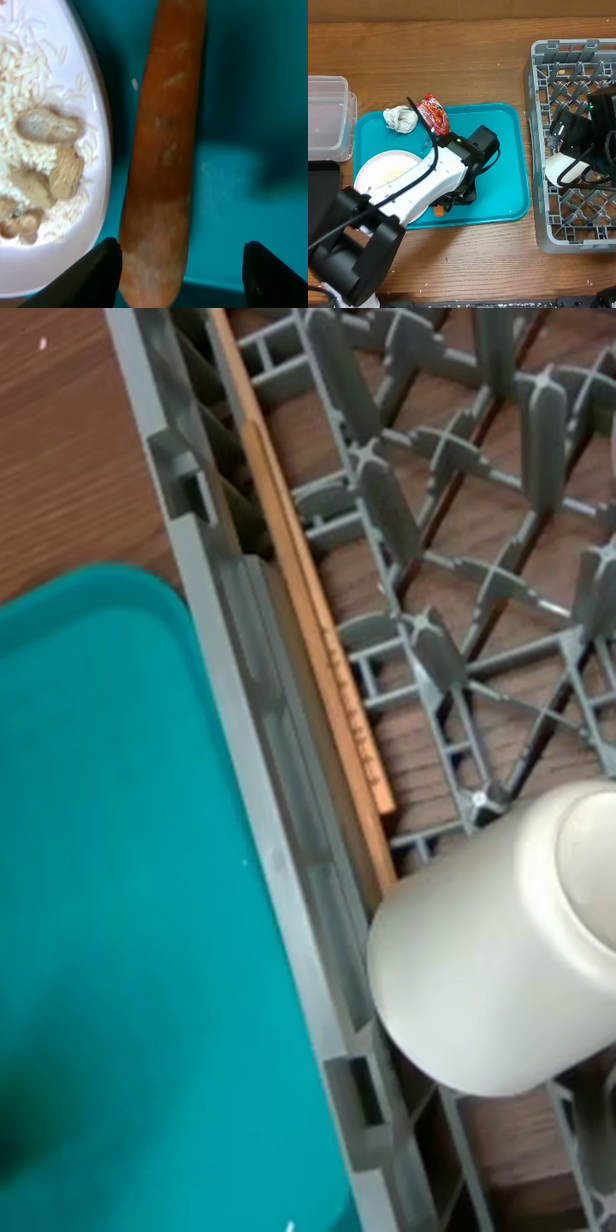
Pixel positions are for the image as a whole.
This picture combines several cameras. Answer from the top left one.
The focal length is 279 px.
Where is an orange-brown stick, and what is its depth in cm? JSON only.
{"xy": [162, 162], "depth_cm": 9.1}
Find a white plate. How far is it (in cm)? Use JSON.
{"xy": [95, 172], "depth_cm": 11.5}
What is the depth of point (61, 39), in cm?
9.5
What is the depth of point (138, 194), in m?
0.096
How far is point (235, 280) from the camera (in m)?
0.134
